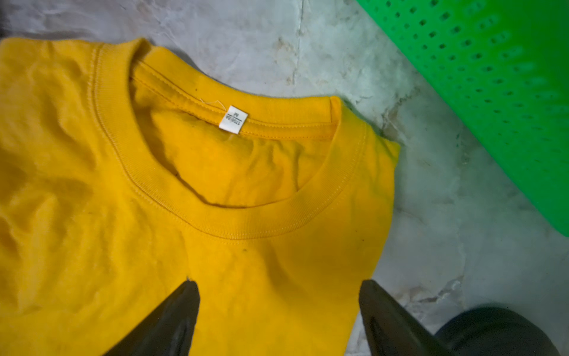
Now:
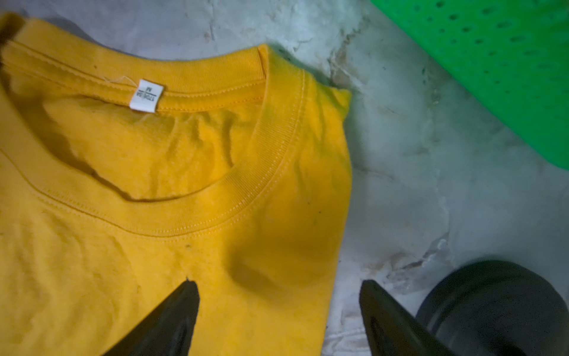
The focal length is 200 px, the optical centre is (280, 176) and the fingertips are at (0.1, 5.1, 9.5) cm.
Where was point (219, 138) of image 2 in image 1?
[291, 164]
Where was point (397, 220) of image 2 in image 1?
[420, 258]
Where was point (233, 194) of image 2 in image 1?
[295, 213]
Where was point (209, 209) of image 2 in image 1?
[271, 222]
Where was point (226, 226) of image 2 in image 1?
[283, 239]
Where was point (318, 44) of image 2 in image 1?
[376, 101]
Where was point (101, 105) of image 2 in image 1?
[196, 121]
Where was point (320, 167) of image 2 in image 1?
[370, 203]
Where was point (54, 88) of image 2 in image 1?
[162, 101]
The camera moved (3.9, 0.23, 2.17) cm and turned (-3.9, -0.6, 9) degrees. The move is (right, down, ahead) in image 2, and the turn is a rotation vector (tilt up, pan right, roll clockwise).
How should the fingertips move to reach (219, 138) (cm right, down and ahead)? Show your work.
Same point in image 1: (291, 164)
Lens distortion: small
Corrected for the turn = (291, 164) rotated by (3.9, 0.6, -9) degrees = (290, 149)
Disparity in x = 290 - 219 = 71 px
Pixels from centre = 290 - 280 = 10 px
Depth = (focal length * move right - pixels from centre * move ahead) / disparity = (200 * 3.9 - 10 * 2.17) / 71 = (780 - 21.7) / 71 = 758.3 / 71 = 10.7 cm
Right of the camera = (x - centre x) * depth / focal length = (219 - 280) * 10.7 / 200 = -3.3 cm
Down from the camera = (y - centre y) * depth / focal length = (138 - 176) * 10.7 / 200 = -2.0 cm
From the fingertips = (right, down, depth) - fingertips = (-3.3, -2.0, 10.7) - (0.1, 5.1, 9.5) = (-3.4, -7.1, 1.2) cm
Between the fingers? no
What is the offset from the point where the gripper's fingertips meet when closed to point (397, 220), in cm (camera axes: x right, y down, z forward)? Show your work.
Same point in image 1: (420, 258)
Lens distortion: small
Corrected for the turn = (420, 258) rotated by (3.9, 0.6, -9) degrees = (430, 221)
Disparity in x = 430 - 397 = 33 px
Pixels from centre = 430 - 280 = 150 px
Depth = (focal length * move right - pixels from centre * move ahead) / disparity = (200 * 3.9 - 150 * 2.17) / 33 = (780 - 325.5) / 33 = 454.5 / 33 = 13.8 cm
Right of the camera ~ 8.1 cm
Down from the camera ~ 2.8 cm
From the fingertips = (right, down, depth) - fingertips = (8.1, 2.8, 13.8) - (0.1, 5.1, 9.5) = (8.0, -2.3, 4.3) cm
Between the fingers? no
